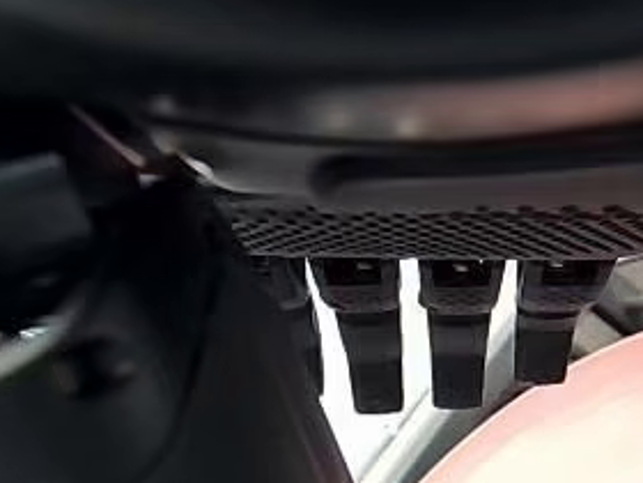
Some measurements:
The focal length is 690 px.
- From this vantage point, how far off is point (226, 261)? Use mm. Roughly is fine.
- 64 mm.
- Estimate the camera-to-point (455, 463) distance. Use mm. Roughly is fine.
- 359 mm.
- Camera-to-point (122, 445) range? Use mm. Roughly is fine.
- 51 mm.
